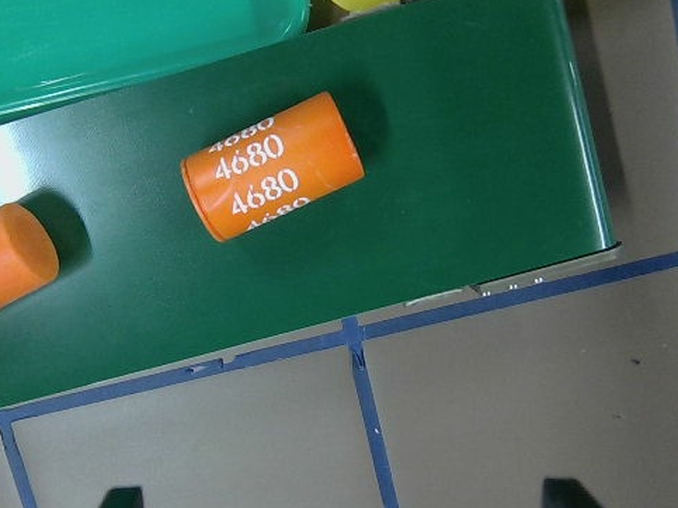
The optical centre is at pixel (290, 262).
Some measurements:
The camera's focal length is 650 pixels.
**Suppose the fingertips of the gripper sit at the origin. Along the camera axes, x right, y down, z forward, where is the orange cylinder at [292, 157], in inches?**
(-0.4, -4.2, 5.7)

